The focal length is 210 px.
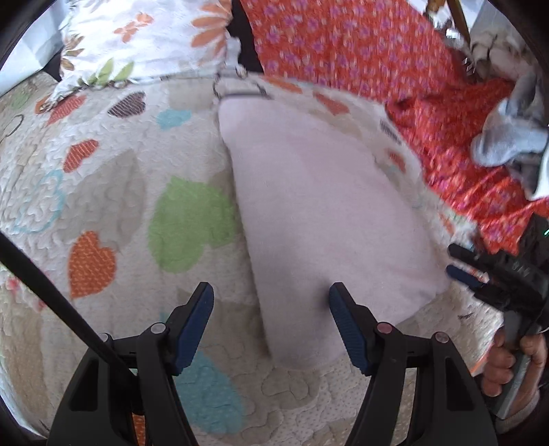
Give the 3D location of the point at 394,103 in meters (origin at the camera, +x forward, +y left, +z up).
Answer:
(0.498, -0.390, 0.401)

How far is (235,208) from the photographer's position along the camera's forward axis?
19.0 centimetres

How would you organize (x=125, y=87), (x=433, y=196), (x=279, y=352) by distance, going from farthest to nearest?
(x=433, y=196), (x=125, y=87), (x=279, y=352)

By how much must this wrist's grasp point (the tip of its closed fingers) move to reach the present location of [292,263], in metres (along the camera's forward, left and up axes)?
(0.010, -0.014, 0.012)

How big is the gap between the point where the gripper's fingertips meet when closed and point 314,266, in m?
0.03

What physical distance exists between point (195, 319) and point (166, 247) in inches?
3.53

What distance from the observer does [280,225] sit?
15.0cm

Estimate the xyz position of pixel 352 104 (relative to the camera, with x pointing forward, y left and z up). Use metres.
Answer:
(0.429, -0.200, 0.311)

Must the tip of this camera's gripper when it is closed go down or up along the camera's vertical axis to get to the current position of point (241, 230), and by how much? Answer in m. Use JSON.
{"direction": "up", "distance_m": 0.035}

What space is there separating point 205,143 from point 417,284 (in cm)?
27.2

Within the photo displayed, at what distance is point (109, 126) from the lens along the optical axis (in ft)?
0.68

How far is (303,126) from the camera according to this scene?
0.26 metres

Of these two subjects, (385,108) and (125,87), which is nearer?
(125,87)

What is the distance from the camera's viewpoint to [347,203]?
180 mm

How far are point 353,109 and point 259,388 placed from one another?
1.741 feet

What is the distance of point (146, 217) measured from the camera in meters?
0.16

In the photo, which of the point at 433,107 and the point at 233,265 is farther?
the point at 433,107

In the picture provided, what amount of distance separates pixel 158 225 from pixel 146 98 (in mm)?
252

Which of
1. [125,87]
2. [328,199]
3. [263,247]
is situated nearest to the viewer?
[263,247]

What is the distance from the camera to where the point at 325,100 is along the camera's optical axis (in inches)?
15.22

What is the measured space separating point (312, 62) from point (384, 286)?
0.54m

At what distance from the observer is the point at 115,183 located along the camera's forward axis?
17.1 centimetres

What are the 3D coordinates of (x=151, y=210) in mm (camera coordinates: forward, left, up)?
(167, 108, 17)

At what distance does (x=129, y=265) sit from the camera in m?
0.14

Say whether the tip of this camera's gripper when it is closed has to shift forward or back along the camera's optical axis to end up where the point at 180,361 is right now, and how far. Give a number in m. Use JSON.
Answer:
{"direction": "back", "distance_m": 0.069}

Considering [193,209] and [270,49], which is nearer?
[193,209]

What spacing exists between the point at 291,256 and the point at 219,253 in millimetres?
60
